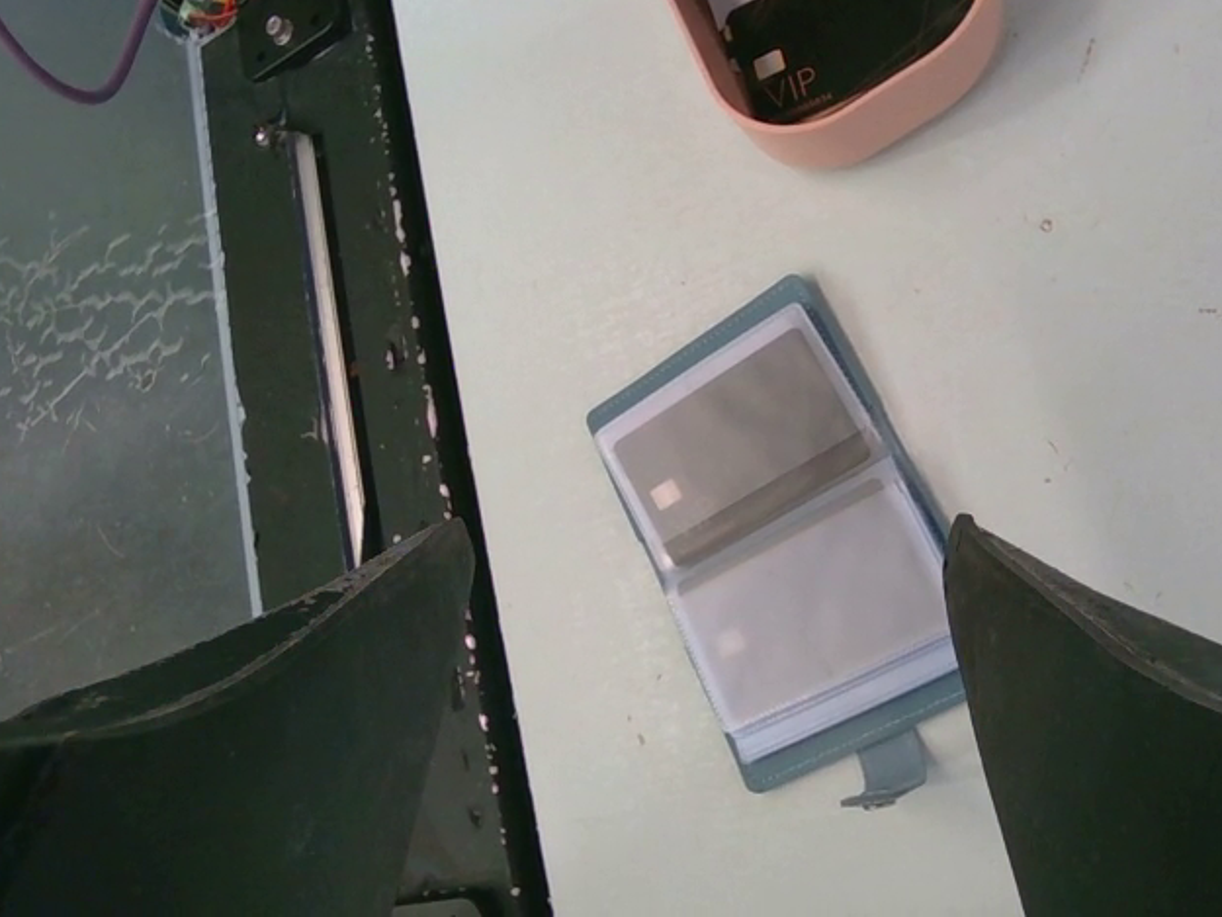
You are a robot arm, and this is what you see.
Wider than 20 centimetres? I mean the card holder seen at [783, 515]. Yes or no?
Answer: No.
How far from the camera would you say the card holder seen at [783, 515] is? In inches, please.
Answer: Depth: 11.7 inches.
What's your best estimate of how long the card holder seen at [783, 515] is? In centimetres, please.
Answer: About 15.8 centimetres, I think.
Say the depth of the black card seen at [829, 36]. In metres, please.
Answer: I'd estimate 0.309 metres.
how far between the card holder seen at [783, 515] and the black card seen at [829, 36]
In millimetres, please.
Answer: Straight line: 177 millimetres.
